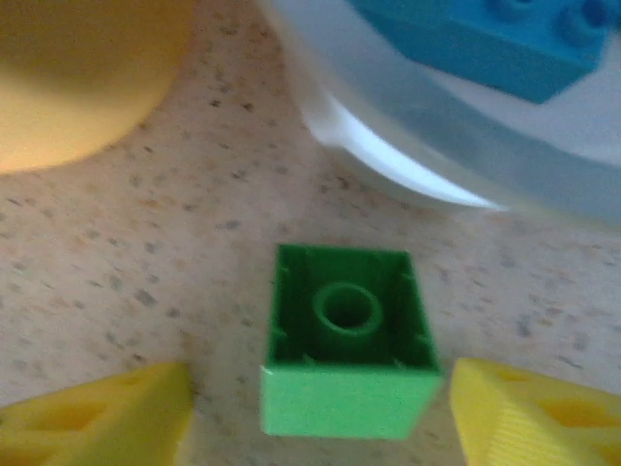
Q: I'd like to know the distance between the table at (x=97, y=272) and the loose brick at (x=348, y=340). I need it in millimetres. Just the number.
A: 65
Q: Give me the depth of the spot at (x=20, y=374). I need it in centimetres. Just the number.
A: 9.1
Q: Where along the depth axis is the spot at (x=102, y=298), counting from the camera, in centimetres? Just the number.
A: 9.4
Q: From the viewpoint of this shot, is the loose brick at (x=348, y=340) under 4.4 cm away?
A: Nope
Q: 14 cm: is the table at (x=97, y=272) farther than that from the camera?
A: Nope
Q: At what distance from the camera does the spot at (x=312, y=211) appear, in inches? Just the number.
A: 3.9
